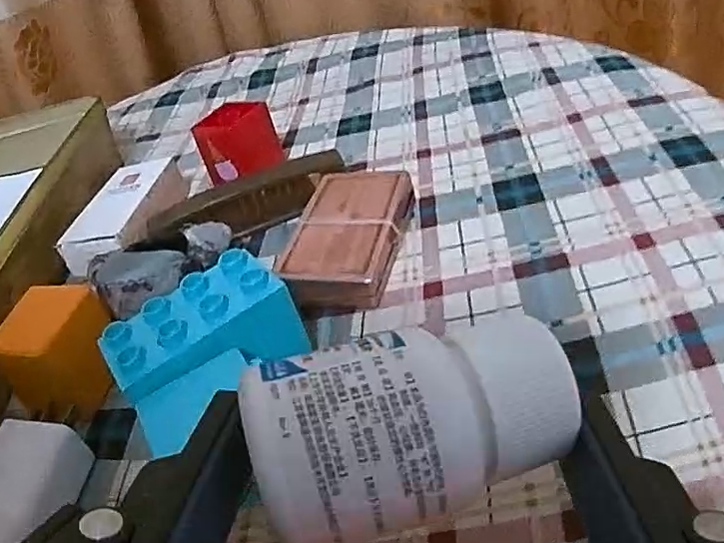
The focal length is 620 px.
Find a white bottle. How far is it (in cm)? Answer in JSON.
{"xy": [387, 431], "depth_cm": 9.2}
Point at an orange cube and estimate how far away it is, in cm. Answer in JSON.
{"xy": [44, 346], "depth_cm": 19.2}
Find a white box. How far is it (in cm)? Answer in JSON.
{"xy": [149, 189], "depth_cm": 30.4}
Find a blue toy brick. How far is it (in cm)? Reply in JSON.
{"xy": [233, 305], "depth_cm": 19.1}
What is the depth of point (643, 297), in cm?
19.8
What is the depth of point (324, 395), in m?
0.094
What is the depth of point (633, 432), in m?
0.157
